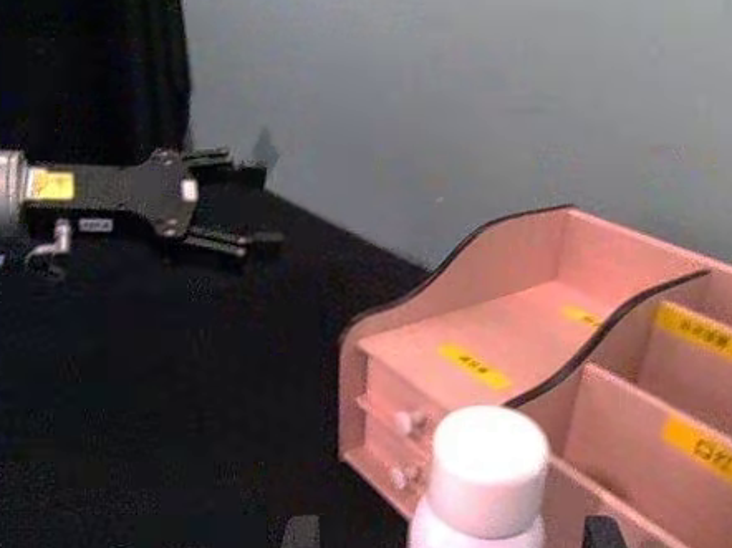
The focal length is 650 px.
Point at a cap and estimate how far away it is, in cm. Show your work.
Pixel: (489, 449)
Opposite edges: (478, 537), (496, 407)
Apparent span = √((496 - 478)² + (537 - 407)²) = 131 px
Physical span ≈ 4.0 cm
Distance from the camera = focal length · physical span / apparent span = 650 · 4.0 / 131 = 19.8 cm
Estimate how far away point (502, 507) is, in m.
0.190
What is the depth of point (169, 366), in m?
0.483
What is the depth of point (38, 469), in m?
0.376
